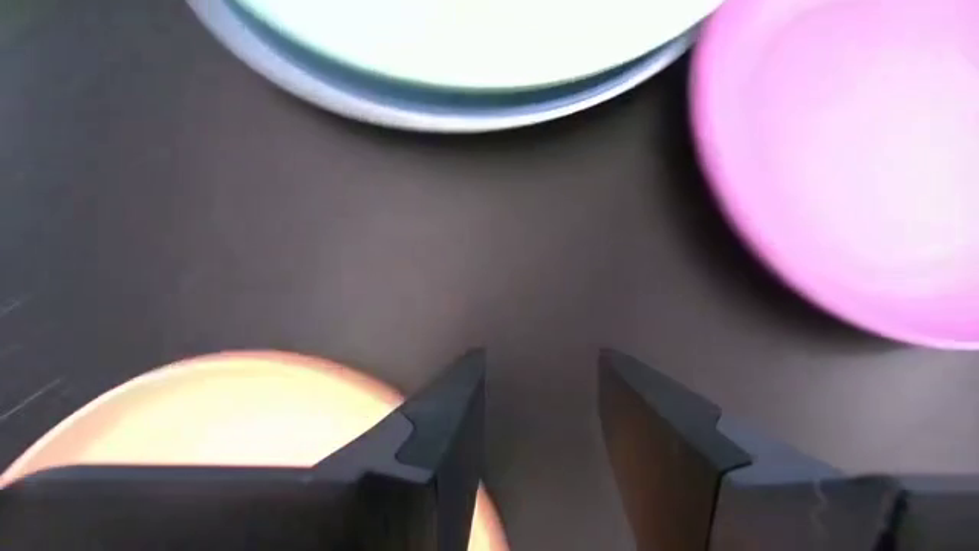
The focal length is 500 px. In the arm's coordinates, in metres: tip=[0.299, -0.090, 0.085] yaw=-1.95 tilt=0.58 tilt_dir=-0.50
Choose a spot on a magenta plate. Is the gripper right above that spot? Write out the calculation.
Magenta plate: at (834, 83)
Going straight down, the gripper lands at: (501, 379)
Error right in the image ≈ 0.154 m
Error up in the image ≈ 0.134 m
Image right, in the arm's axes = (cos(yaw), sin(yaw)) = (cos(-1.95), sin(-1.95)) = (-0.370, -0.929)
Image up, in the arm's axes = (-sin(yaw), cos(yaw)) = (0.929, -0.370)
Move = error right × image right + error up × image up = 0.154 × (-0.370, -0.929) + 0.134 × (0.929, -0.370) = (0.068, -0.193) m
Target = tip + move = (0.299, -0.090) + (0.068, -0.193) = (0.367, -0.283) m
Length of the move = √(0.068² + (-0.193)²) = 0.205 m
Lined up (within 0.02 m)? 0.205 ≥ 0.02, so no
